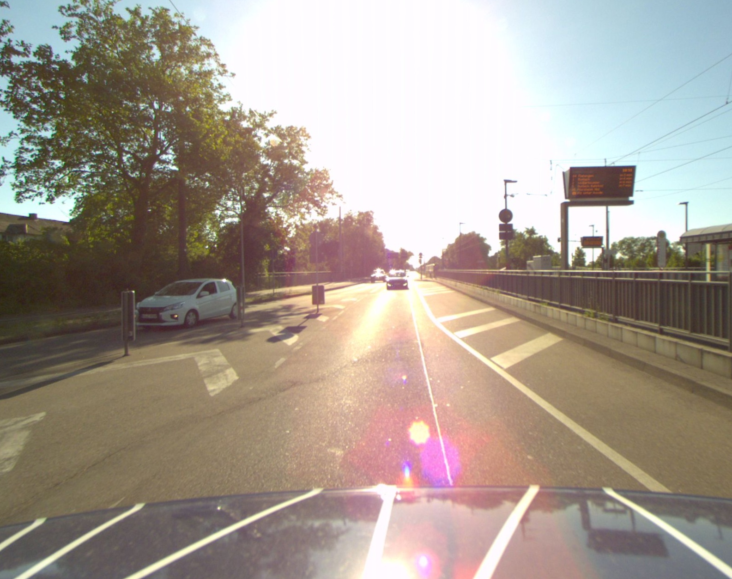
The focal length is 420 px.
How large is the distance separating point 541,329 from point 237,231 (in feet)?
93.9

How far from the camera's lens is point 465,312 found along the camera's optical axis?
15486 millimetres

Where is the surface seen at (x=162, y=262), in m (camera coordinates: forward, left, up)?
(24.56, 11.35, 1.54)

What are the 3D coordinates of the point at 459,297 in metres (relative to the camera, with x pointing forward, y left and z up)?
(23.03, -5.29, -0.41)

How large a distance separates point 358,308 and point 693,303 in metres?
13.8

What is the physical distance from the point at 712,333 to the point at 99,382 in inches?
355

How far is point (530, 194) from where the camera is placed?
76.3 ft

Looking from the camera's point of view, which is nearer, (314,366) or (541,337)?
(314,366)

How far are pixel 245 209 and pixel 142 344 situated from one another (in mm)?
26202

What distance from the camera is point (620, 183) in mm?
9998

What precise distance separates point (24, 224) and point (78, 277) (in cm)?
5868

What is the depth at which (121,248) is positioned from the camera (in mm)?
22229

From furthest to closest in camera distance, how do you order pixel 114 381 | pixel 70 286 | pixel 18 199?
pixel 18 199, pixel 70 286, pixel 114 381

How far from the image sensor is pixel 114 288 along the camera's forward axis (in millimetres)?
21219

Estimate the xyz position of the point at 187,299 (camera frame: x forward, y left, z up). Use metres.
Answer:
(13.27, 5.38, -0.28)

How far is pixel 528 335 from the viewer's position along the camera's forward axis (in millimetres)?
9913

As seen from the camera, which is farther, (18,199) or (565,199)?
(18,199)

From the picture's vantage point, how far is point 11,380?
7648 millimetres

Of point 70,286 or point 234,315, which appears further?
point 70,286

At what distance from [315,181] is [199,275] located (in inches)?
413

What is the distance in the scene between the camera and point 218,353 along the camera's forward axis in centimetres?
918

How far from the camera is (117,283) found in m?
21.5

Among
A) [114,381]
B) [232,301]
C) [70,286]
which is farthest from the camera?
[70,286]
